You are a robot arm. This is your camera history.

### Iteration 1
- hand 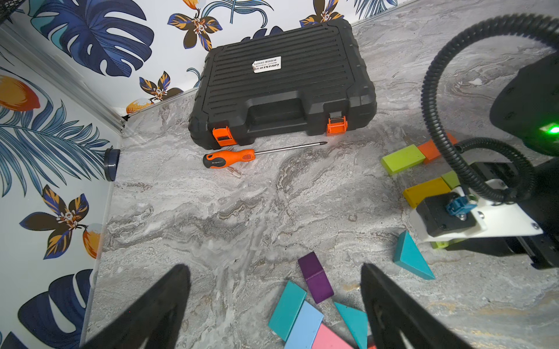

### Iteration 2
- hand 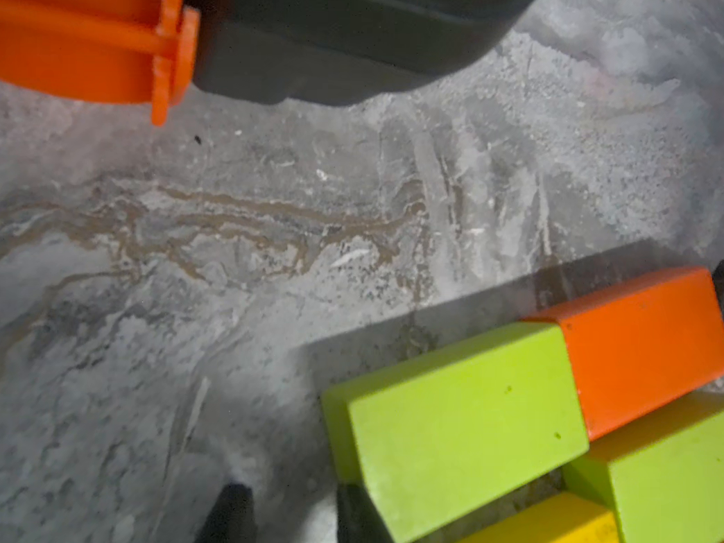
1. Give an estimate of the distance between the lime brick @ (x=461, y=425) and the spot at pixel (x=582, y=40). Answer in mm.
approximately 118 millimetres
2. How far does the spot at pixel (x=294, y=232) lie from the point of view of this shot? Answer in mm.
approximately 105 millimetres
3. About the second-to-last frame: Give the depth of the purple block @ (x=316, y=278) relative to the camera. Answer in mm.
approximately 270 millimetres
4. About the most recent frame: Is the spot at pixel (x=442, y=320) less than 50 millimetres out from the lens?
no
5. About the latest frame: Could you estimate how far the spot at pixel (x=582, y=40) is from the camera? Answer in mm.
approximately 153 millimetres
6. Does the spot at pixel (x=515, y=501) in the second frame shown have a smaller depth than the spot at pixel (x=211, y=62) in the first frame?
yes
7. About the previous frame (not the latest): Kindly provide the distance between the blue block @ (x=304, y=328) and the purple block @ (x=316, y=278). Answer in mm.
approximately 58 millimetres
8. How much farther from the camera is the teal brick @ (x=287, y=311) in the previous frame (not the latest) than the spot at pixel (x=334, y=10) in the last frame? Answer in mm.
202 millimetres
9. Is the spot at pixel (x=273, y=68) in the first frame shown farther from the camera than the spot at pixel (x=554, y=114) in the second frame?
yes
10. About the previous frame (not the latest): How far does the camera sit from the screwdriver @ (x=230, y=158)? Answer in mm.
approximately 404 millimetres
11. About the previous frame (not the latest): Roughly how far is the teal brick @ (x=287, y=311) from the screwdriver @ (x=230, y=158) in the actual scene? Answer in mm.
approximately 265 millimetres
